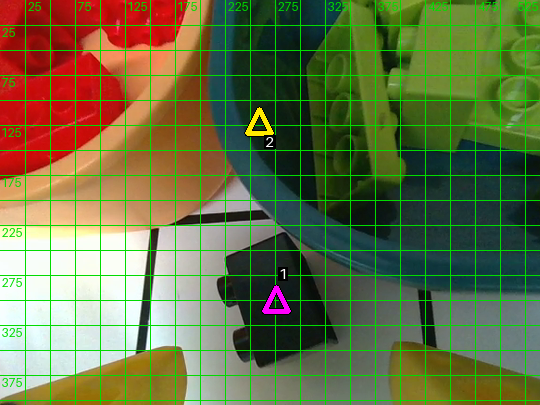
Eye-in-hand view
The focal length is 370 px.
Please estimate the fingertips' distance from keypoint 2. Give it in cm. 6.1
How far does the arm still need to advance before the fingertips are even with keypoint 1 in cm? 1.8
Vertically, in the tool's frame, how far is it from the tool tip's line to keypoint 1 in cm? up: 0.6
